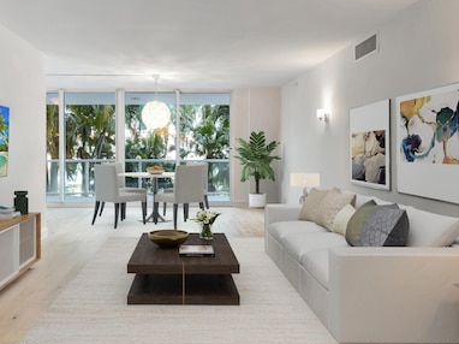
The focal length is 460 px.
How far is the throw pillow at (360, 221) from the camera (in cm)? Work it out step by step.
Edge pixels: (370, 199), (353, 246)
Actual span ≈ 42.0 cm
Span in pixels = sqrt((370 - 353)^2 + (246 - 199)^2) = 50 px
Distance = focal length * actual span / span in pixels = 460 * 42.0 / 50 = 386.4 cm
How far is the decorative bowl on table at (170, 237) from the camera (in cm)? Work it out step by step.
Edge pixels: (147, 236), (189, 236)
Actual span ≈ 37.9 cm
Span in pixels = 189 - 147 = 42 px
Distance = focal length * actual span / span in pixels = 460 * 37.9 / 42 = 415.1 cm
